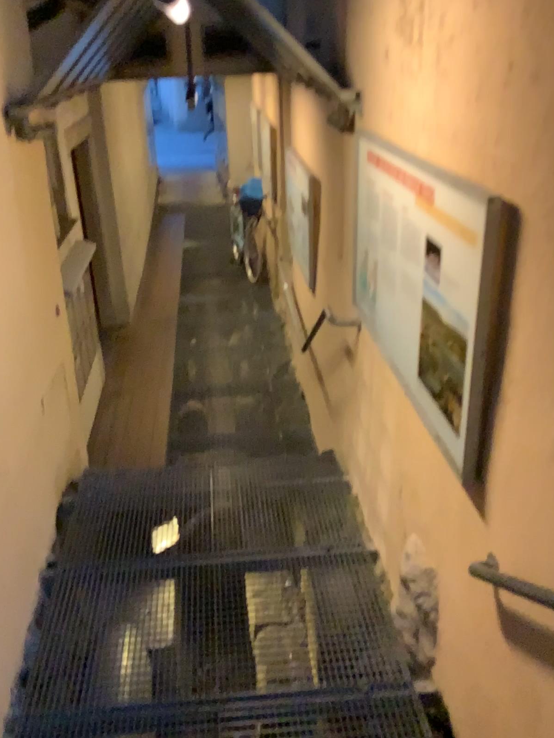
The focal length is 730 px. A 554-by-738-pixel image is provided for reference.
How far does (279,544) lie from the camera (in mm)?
3842

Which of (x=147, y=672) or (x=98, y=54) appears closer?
(x=147, y=672)

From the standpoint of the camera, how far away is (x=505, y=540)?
2.07 m

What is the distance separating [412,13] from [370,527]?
8.12 ft

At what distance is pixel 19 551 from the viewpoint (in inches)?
134

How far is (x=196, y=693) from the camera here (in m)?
2.94

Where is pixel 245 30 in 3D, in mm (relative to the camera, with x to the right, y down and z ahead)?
(-181, -1903, 4159)

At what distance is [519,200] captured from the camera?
187 centimetres

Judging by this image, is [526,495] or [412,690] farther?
[412,690]

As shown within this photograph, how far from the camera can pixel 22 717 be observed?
9.27ft

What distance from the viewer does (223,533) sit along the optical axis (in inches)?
155

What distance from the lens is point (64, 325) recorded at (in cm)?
470

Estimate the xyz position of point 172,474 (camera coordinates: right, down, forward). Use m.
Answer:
(-0.65, 0.66, 4.52)

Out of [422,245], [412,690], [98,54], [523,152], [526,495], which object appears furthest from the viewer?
[98,54]

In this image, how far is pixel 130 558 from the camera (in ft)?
12.4

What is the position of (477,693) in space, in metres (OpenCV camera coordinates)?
(0.65, 1.06, 2.38)

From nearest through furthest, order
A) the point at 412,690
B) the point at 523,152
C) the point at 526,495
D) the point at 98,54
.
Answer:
the point at 523,152
the point at 526,495
the point at 412,690
the point at 98,54

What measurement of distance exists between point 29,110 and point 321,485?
2.61m

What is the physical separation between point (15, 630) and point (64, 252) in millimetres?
2518

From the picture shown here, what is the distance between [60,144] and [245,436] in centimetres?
220

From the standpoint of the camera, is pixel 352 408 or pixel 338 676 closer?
pixel 338 676

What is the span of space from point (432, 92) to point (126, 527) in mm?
2718

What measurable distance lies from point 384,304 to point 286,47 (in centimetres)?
181
